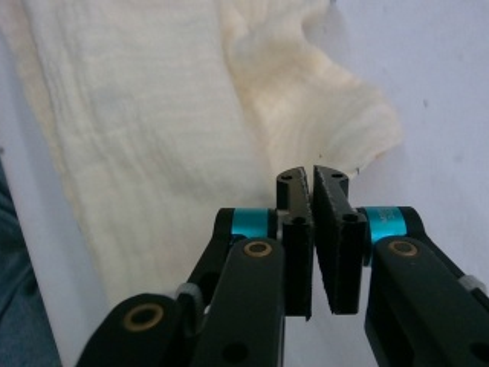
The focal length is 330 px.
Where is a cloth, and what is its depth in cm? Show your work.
Location: (181, 130)
Edge pixels: (54, 157), (319, 49)
Apparent size = sqrt((319 - 54)^2 + (157 - 49)^2) = 286 px
True size ≈ 14.5 cm
Depth = focal length * true size / apparent size = 330 * 14.5 / 286 = 16.7 cm
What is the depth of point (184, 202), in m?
0.142
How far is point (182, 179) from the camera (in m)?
0.146
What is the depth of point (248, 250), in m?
0.071
